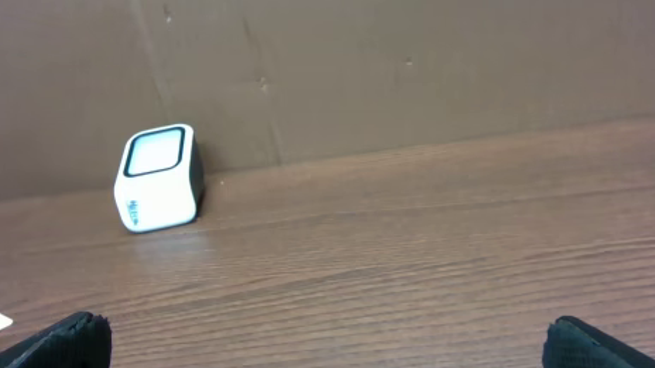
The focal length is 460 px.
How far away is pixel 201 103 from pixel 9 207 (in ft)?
1.161

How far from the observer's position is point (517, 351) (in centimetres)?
30.0

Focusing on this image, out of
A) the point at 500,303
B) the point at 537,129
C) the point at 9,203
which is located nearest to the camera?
the point at 500,303

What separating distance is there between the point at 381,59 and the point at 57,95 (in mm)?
461

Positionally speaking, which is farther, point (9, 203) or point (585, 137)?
point (9, 203)

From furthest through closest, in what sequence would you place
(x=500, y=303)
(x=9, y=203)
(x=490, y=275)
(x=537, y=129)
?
(x=9, y=203), (x=537, y=129), (x=490, y=275), (x=500, y=303)

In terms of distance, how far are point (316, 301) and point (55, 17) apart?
0.521m

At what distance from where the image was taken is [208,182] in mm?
643

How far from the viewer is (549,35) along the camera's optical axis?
0.544 m

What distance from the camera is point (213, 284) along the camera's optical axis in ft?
1.408

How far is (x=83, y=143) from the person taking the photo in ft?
2.224

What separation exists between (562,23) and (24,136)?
0.761 meters

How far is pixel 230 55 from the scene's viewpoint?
596 millimetres

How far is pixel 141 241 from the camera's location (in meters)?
0.528

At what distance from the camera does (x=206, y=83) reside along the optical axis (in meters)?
0.616

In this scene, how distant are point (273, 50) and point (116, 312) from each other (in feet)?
1.169

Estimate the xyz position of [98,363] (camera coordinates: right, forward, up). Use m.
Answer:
(-0.046, 0.093, -0.036)

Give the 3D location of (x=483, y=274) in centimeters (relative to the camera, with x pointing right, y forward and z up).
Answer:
(12.6, 37.2, -7.3)

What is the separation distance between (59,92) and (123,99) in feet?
0.312

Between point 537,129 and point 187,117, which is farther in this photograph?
point 187,117

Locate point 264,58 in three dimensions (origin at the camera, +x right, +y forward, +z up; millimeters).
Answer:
(-82, 592, 164)

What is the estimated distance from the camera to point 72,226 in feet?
1.963
